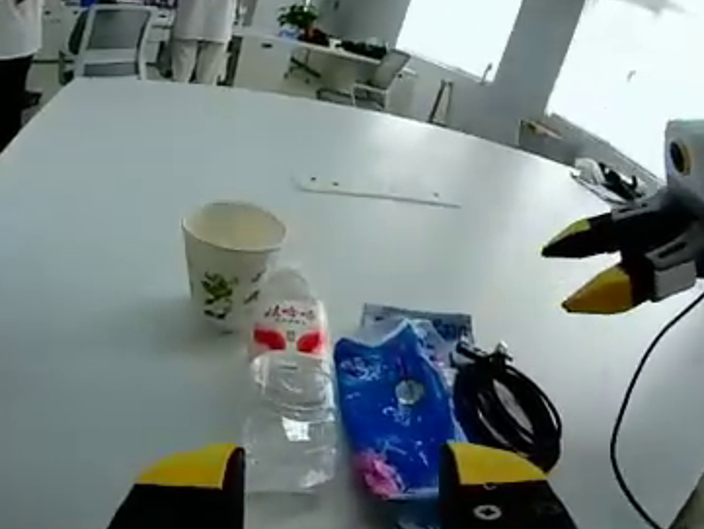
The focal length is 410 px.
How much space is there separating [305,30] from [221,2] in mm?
1270

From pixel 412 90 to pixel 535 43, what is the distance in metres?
1.247

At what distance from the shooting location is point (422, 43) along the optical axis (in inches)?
154.26

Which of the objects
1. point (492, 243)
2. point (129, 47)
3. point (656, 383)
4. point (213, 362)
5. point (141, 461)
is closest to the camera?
point (141, 461)

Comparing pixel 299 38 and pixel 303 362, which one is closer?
pixel 303 362

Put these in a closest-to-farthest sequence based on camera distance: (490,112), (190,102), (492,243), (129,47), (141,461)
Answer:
(141,461)
(492,243)
(190,102)
(129,47)
(490,112)

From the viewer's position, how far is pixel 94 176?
42.7 cm

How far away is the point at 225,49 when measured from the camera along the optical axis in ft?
8.143

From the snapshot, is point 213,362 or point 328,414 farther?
point 213,362

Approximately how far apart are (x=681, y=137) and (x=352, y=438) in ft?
0.983

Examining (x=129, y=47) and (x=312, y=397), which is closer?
(x=312, y=397)

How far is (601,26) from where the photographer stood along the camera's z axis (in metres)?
2.181

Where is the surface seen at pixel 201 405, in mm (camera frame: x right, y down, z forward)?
(-96, 90, 242)

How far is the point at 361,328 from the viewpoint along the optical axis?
328mm

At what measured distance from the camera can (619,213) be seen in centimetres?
28.5

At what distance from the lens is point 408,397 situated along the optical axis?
10.46 inches

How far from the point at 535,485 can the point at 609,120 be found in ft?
9.725

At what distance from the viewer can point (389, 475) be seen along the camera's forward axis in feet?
0.692

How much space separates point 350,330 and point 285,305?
0.315ft

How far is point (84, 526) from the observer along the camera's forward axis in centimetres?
14.8

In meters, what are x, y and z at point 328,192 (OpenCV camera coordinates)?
(-0.033, -0.101, 0.571)

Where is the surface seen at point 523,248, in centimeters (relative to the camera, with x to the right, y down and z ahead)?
(27.6, -2.5, 62.2)

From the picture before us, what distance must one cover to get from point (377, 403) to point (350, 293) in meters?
0.146
